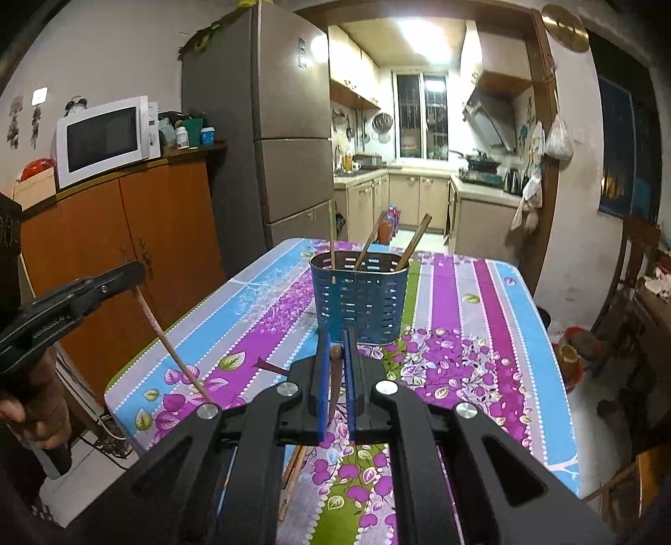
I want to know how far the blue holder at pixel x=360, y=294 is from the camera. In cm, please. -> 38.3 cm.
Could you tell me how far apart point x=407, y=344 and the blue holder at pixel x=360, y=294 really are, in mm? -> 133 mm.
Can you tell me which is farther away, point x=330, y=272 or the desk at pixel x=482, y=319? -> The desk at pixel x=482, y=319.
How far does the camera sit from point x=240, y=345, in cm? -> 43.9 cm.
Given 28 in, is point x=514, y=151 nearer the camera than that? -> No.
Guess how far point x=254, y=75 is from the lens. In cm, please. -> 74.3 cm.
